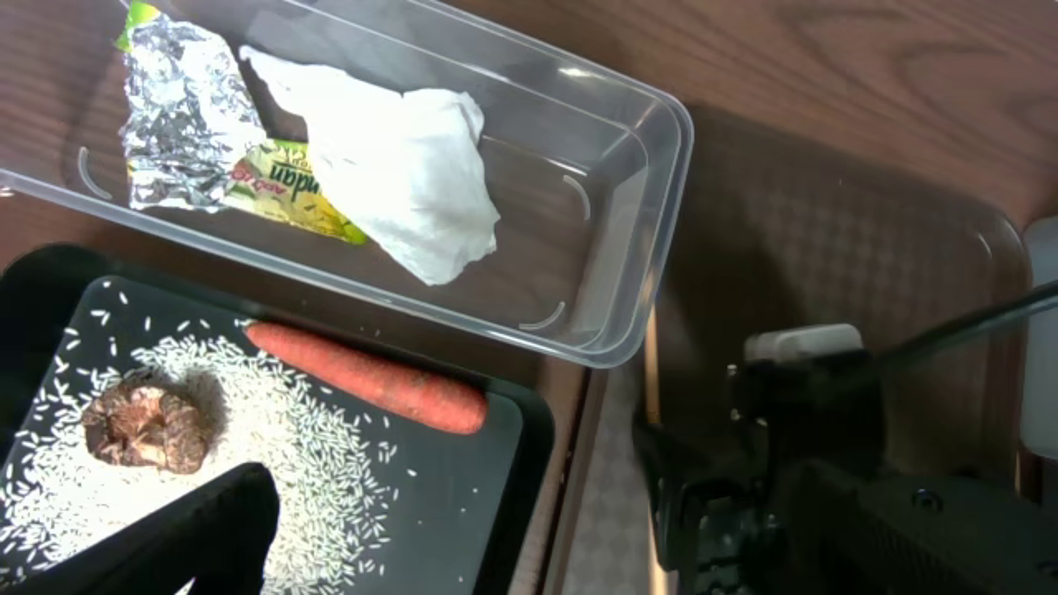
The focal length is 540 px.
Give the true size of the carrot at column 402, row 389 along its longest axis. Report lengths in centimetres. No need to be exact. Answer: 13 cm.
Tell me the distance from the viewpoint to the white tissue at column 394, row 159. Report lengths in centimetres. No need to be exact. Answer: 29 cm from the camera.
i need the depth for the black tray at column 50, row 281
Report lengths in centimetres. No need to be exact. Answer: Depth: 26 cm.
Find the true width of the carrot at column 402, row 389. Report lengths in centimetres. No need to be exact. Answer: About 2 cm.
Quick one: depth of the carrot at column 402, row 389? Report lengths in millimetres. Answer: The carrot at column 402, row 389 sits about 283 mm away.
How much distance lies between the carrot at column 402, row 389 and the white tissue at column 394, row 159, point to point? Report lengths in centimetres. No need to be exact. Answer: The distance is about 12 cm.
